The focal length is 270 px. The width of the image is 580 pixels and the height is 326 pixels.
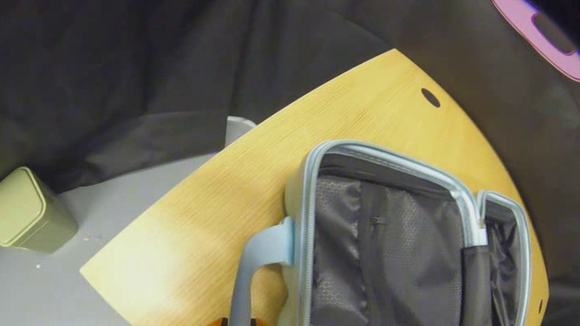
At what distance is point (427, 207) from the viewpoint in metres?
0.24

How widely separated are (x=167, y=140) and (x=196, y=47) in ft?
1.17

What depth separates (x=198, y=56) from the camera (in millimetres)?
619

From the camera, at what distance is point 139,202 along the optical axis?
2.500 feet

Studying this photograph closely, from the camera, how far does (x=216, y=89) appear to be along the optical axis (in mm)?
743

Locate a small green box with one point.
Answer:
[26,211]

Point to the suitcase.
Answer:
(401, 278)

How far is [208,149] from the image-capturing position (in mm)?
925

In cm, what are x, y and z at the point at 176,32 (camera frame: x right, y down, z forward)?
(-24.0, -37.1, 50.9)

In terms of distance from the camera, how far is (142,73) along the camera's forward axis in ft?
1.77

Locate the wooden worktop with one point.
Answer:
(212, 214)

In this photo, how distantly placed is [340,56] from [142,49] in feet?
1.63

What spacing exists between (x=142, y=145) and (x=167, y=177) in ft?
0.60

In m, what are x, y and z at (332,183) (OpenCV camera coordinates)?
(0.034, 0.017, 0.202)

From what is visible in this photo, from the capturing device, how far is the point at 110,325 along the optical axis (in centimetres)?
50.5

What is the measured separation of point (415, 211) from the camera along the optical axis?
22.9cm

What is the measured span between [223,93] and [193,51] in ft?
0.66
